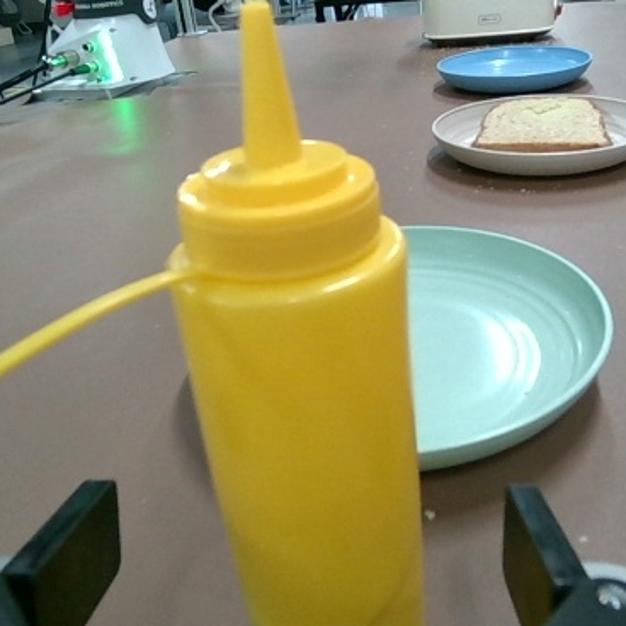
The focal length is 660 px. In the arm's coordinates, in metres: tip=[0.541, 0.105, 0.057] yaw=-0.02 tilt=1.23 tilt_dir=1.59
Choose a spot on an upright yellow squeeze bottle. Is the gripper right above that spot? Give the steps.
Upright yellow squeeze bottle: at (308, 429)
Going straight down, the gripper lands at: (318, 499)
Error right in the picture ≈ 0.004 m
Error up in the picture ≈ -0.023 m, ignoring height (the point only appears above the landing spot because of the viewpoint)
Picture right, in the arm's axes = (cos(yaw), sin(yaw)) = (cos(-0.02), sin(-0.02)) = (1.000, -0.020)
Picture up, in the arm's axes = (-sin(yaw), cos(yaw)) = (0.020, 1.000)
Move = error right * picture right + error up * picture up = 0.004 * (1.000, -0.020) + (-0.023) * (0.020, 1.000) = (0.004, -0.023) m
Goal = tip + move = (0.541, 0.105) + (0.004, -0.023) = (0.545, 0.082) m
Distance to move = sqrt(0.004^2 + (-0.023)^2) = 0.023 m
Lined up (within 0.02 m)? 0.023 >= 0.02, so no
